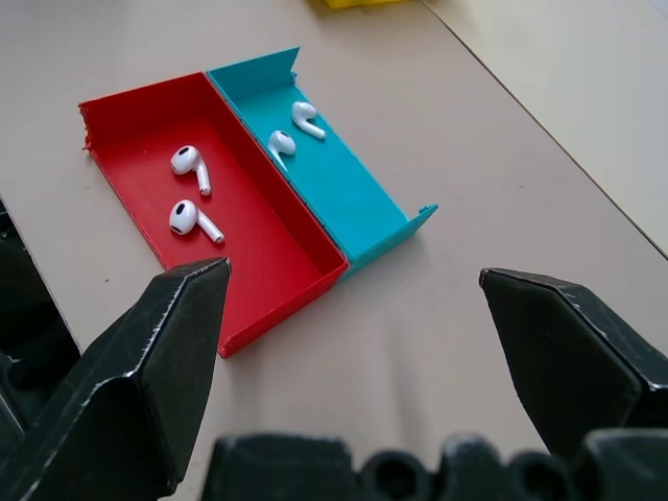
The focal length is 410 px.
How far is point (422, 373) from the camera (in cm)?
23.1
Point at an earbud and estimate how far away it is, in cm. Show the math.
Location: (186, 161)
Opposite edges: (176, 152), (210, 186)
Apparent size = √((210 - 176)² + (186 - 152)²) = 48 px
Real size ≈ 2.7 cm
Depth = focal length · real size / apparent size = 410 · 2.7 / 48 = 23.1 cm
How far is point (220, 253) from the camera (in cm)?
22.7
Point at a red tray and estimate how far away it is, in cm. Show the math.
Location: (286, 261)
Opposite edges: (141, 88), (288, 315)
Apparent size = √((288 - 141)² + (315 - 88)²) = 270 px
Real size ≈ 15.1 cm
Depth = focal length · real size / apparent size = 410 · 15.1 / 270 = 22.9 cm
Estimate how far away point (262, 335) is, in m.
0.216
